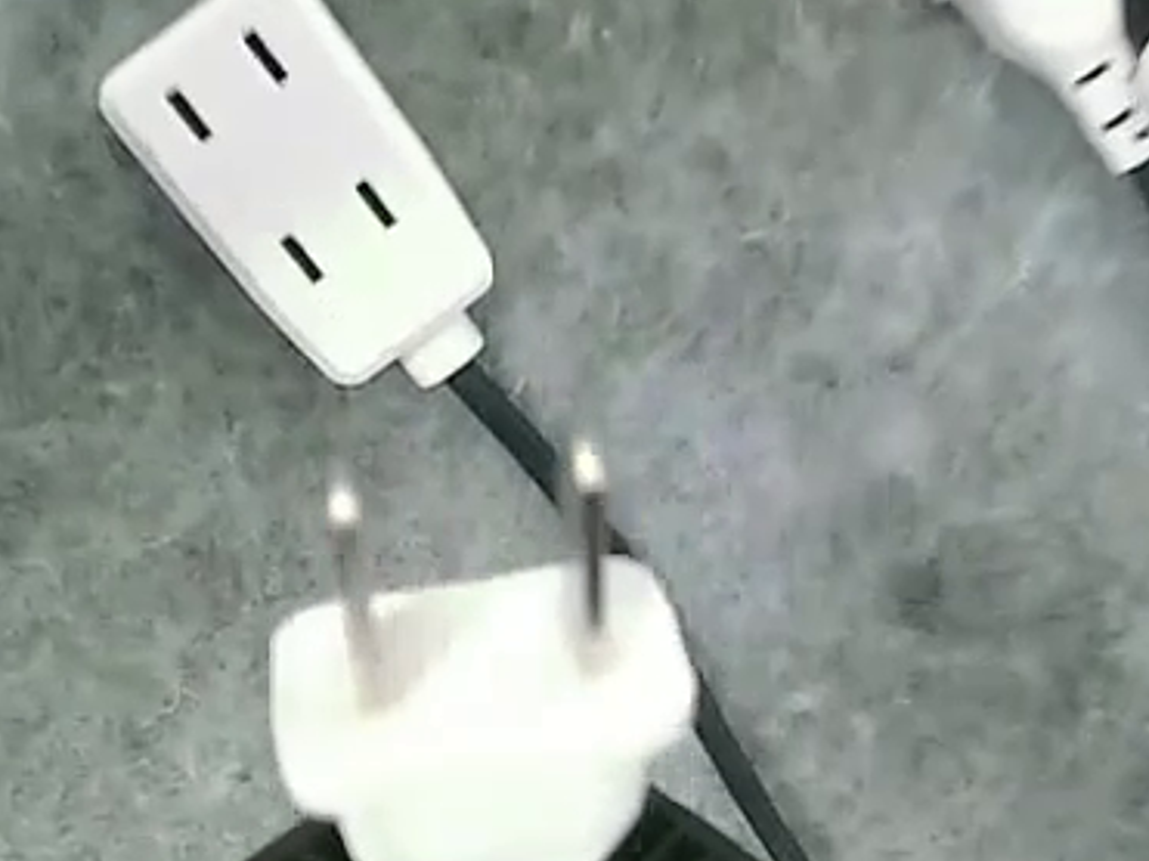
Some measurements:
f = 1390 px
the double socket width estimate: 0.029m.
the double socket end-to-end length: 0.054m.
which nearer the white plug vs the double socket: The white plug.
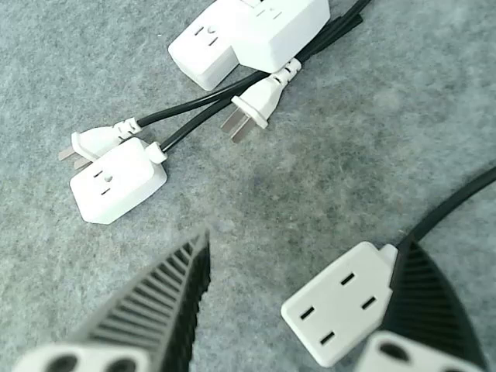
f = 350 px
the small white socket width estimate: 0.033m.
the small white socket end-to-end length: 0.055m.
